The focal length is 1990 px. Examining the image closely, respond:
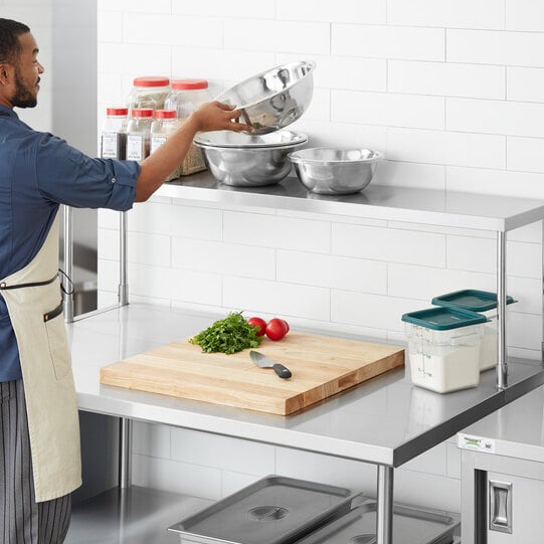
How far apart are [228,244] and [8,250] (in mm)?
1457

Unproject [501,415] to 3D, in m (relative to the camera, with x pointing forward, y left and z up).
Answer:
(4.40, -0.51, -0.32)

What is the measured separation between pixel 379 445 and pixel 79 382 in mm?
1020

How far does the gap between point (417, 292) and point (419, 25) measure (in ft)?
2.42

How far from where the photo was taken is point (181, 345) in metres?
5.22

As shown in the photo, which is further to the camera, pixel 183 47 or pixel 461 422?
pixel 183 47

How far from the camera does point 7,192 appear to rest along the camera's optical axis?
14.5 ft

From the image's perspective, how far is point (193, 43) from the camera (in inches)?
227

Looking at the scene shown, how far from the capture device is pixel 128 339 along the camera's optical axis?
18.2ft

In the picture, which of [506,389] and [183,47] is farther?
[183,47]

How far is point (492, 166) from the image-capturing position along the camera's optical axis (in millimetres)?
5192

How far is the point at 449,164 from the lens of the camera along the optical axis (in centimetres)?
528

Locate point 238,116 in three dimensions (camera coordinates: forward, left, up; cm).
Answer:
(490, 8, 38)

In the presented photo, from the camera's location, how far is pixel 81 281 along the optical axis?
22.9 feet

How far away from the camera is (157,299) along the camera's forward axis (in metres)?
6.14

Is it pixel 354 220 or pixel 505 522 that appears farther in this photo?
pixel 354 220

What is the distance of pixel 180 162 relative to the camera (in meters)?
4.75

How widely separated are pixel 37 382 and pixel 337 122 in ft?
4.34

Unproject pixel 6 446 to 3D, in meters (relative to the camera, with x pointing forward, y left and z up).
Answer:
(4.66, 0.62, -0.41)

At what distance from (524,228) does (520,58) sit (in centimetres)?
45

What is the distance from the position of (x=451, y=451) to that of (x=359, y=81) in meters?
1.04
